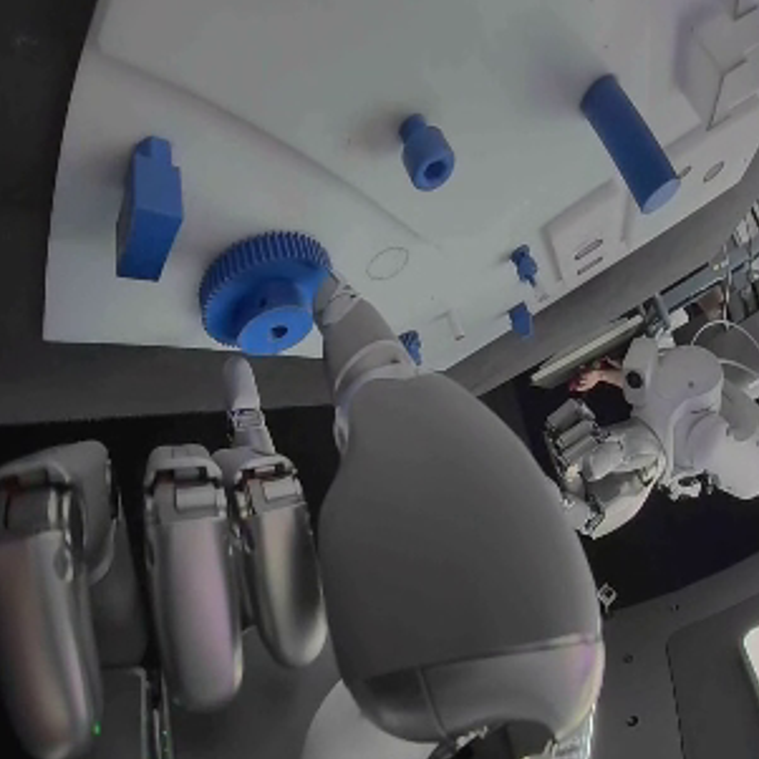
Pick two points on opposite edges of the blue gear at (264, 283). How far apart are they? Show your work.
Actual size: about 4.4 cm
Edges: (264, 235), (264, 354)
Size in pixels = 354 - 235 = 119 px
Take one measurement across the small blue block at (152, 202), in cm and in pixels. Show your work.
Actual size: about 3.1 cm
Edges: (139, 278), (164, 139)
Size in pixels = sqrt((164 - 139)^2 + (278 - 139)^2) = 141 px
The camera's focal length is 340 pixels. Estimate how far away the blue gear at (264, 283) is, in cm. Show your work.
Depth = focal length * actual size / size in pixels = 340 * 4.4 / 119 = 12.6 cm
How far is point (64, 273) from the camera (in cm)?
9.4
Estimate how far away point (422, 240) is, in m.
0.153
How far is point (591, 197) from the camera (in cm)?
15.0
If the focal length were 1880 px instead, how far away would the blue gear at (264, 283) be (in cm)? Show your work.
Depth = focal length * actual size / size in pixels = 1880 * 4.4 / 119 = 69.5 cm
